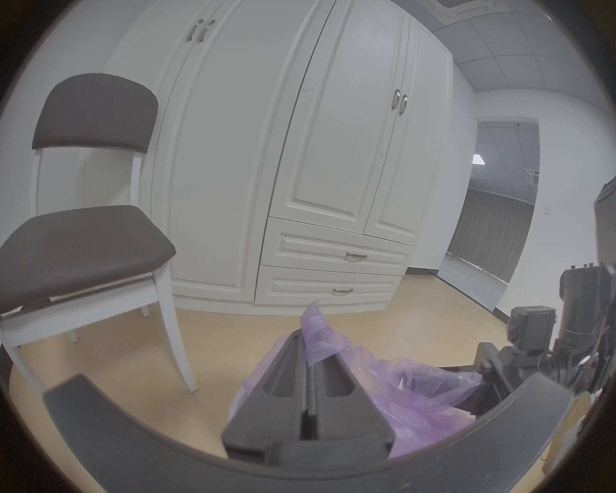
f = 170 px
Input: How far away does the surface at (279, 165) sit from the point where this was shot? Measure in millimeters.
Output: Somewhere near 492 millimeters.
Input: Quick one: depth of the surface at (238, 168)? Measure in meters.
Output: It's roughly 0.457 meters from the lens.
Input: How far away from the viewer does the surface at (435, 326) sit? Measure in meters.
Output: It's roughly 0.877 meters from the lens.
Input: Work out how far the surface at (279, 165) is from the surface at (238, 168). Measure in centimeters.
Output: I'd say 12.9 centimeters.
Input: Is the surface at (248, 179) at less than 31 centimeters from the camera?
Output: No.
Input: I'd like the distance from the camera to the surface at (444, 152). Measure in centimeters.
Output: The depth is 66.0 centimeters.
